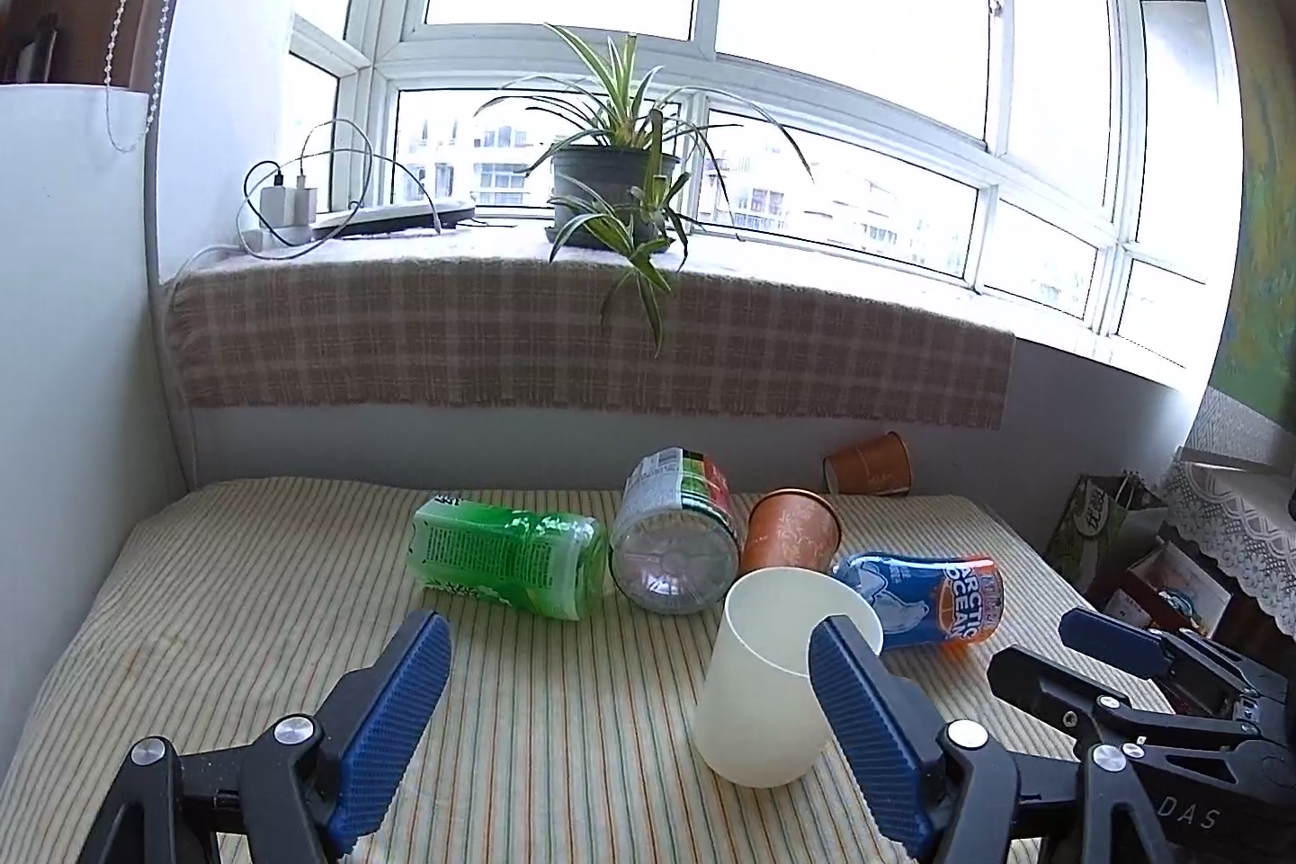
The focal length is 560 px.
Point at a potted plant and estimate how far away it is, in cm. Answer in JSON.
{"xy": [620, 135], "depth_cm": 50.2}
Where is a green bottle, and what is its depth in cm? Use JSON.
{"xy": [510, 556], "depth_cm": 31.7}
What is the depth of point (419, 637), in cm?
9.5
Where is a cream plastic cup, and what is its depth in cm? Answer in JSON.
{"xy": [759, 727], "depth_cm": 22.0}
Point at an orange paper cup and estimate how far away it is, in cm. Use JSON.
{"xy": [874, 467], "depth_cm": 53.4}
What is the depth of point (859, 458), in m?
0.54
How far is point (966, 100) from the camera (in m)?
1.06
